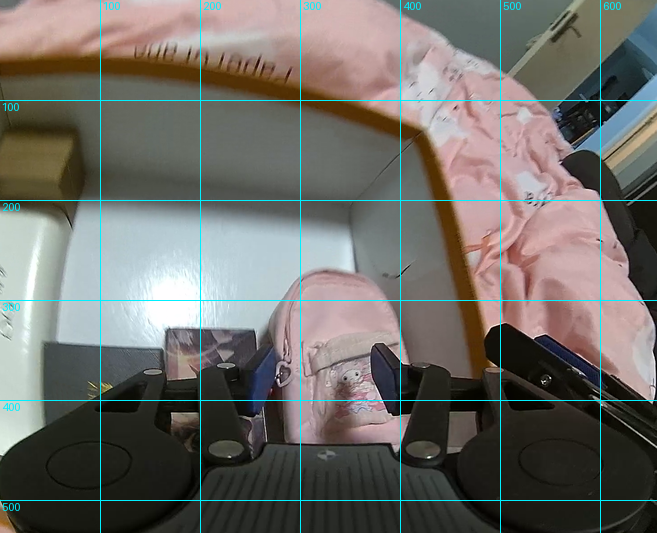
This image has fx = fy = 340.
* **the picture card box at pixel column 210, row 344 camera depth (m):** 0.189
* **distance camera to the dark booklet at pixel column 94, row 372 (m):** 0.143
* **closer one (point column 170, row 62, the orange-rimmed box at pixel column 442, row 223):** point column 170, row 62
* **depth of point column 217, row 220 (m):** 0.249
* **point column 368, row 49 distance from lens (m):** 0.343
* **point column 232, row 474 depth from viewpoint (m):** 0.052
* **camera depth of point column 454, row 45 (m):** 1.487
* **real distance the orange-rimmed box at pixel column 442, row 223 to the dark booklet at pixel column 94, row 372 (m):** 0.235
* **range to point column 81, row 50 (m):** 0.225
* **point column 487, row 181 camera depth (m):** 0.422
